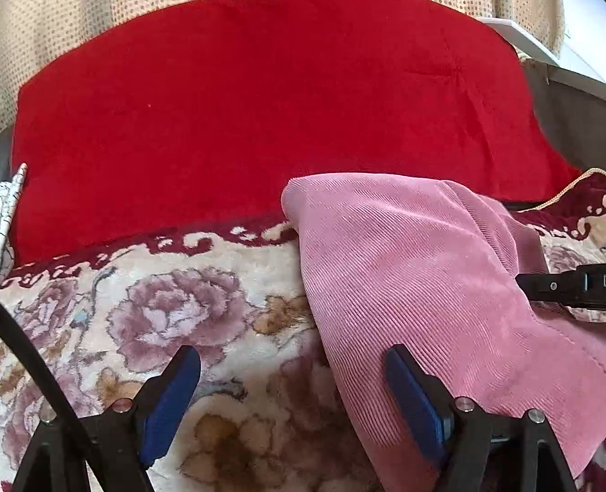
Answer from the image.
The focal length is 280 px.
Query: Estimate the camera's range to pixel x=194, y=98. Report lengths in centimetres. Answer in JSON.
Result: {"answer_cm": 40.8}
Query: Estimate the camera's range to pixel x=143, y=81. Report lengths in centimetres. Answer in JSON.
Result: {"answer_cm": 39.7}
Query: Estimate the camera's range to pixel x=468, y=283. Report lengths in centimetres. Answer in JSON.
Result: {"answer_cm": 13.2}
